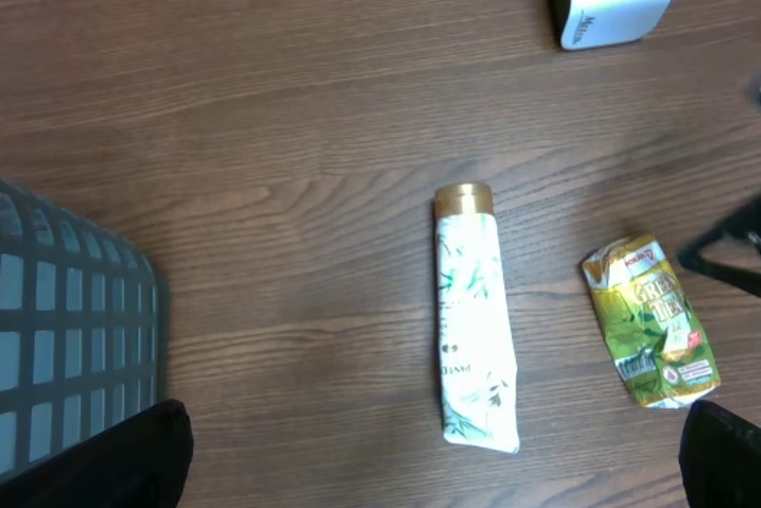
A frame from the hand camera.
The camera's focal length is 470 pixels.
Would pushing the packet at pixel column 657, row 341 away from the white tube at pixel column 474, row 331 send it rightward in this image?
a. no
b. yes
b
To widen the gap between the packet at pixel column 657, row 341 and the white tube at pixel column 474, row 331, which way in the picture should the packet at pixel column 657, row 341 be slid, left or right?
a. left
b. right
b
